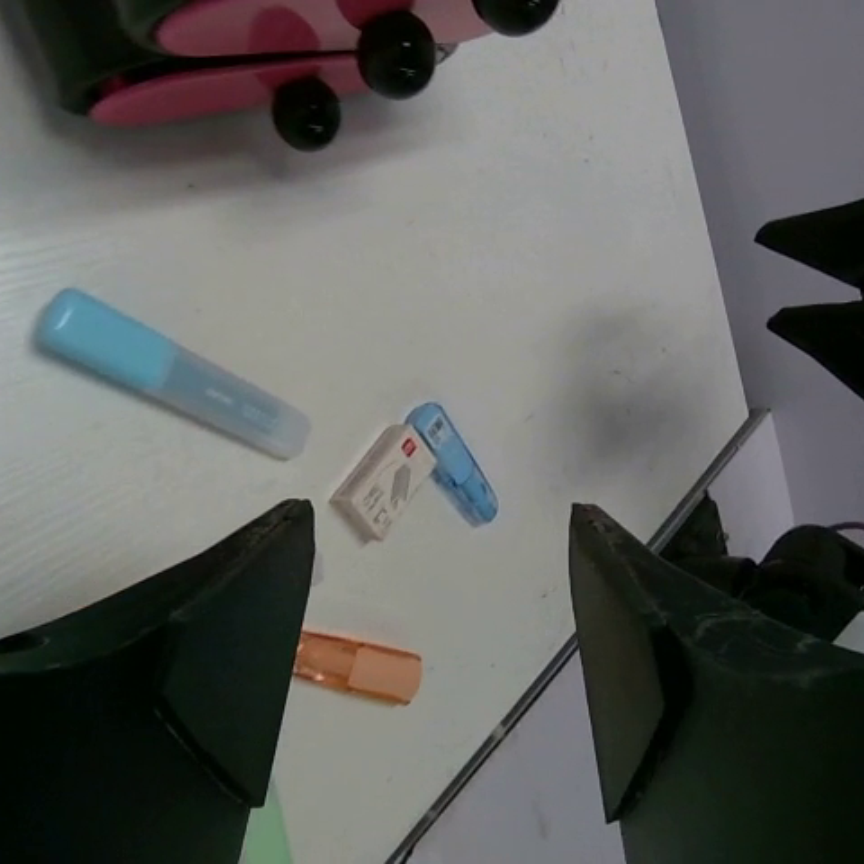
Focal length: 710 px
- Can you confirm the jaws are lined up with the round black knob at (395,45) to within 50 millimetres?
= yes
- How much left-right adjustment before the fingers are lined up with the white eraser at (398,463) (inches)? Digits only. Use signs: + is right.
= -1.1
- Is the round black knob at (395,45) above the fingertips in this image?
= yes
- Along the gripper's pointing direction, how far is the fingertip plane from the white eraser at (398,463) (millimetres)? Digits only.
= 139
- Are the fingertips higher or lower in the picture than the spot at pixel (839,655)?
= higher
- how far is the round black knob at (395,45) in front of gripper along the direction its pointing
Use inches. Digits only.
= 7.5
